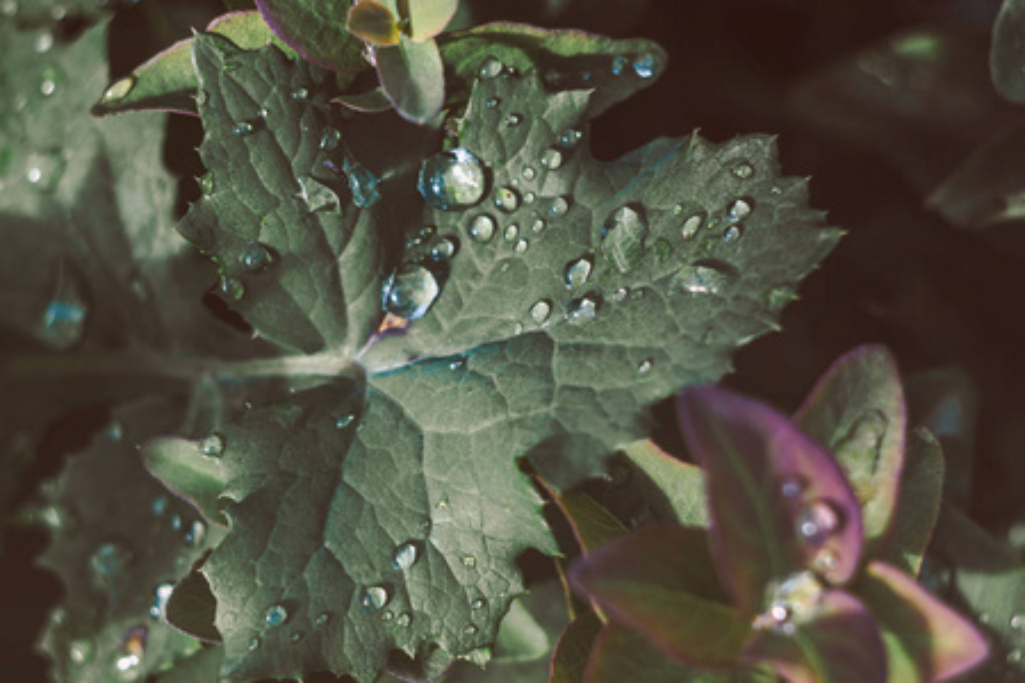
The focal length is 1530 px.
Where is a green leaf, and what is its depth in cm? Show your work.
Location: (283, 203)
Endpoints: (226, 39), (342, 363)
Apparent span = √((342 - 226)² + (363 - 39)²) = 344 px
Actual span ≈ 2.6 cm
Depth = focal length · actual span / apparent span = 1530 · 2.6 / 344 = 11.6 cm
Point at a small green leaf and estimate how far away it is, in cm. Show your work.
Location: (862, 431)
Endpoints: (850, 354), (880, 547)
Apparent span = √((880 - 850)² + (547 - 354)²) = 195 px
Actual span ≈ 1.3 cm
Depth = focal length · actual span / apparent span = 1530 · 1.3 / 195 = 10.2 cm
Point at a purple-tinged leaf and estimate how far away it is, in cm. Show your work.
Location: (768, 495)
Endpoints: (704, 388), (830, 581)
Apparent span = √((830 - 704)² + (581 - 388)²) = 230 px
Actual span ≈ 1.5 cm
Depth = focal length · actual span / apparent span = 1530 · 1.5 / 230 = 10.0 cm
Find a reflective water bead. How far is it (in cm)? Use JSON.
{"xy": [452, 180], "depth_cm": 11.7}
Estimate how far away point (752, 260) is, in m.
0.109
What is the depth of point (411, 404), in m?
0.120
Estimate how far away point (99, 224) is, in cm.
14.5
